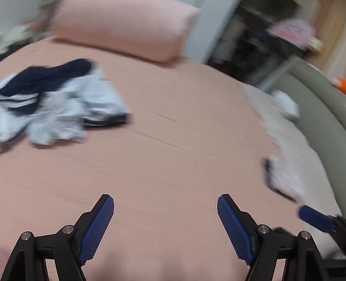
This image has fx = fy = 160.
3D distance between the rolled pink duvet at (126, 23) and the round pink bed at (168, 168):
78 cm
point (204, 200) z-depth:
37 cm
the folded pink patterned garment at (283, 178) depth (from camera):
52 cm
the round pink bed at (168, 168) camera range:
40 cm
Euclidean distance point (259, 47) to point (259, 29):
30 cm
